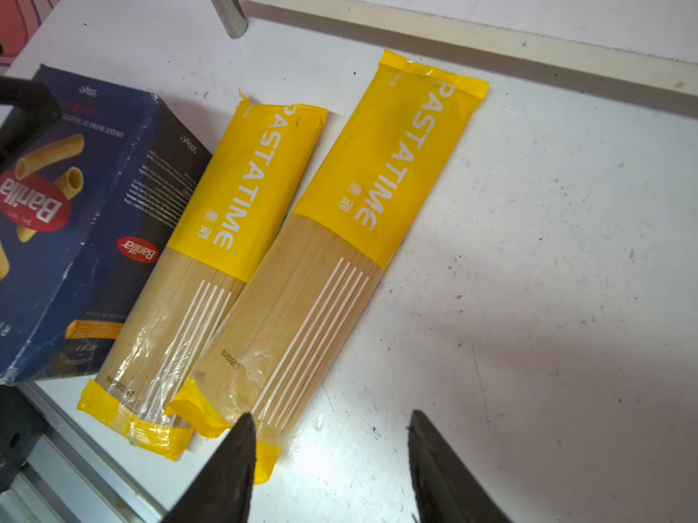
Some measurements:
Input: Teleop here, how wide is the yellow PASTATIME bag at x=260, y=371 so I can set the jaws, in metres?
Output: Something like 0.077 m.
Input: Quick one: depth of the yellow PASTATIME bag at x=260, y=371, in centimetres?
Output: The depth is 18.2 cm.
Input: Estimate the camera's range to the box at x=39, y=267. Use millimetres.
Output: It's 195 mm away.
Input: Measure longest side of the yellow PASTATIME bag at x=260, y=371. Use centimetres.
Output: That's around 28.6 cm.
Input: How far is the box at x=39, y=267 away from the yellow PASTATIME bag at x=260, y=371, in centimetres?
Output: I get 16.2 cm.
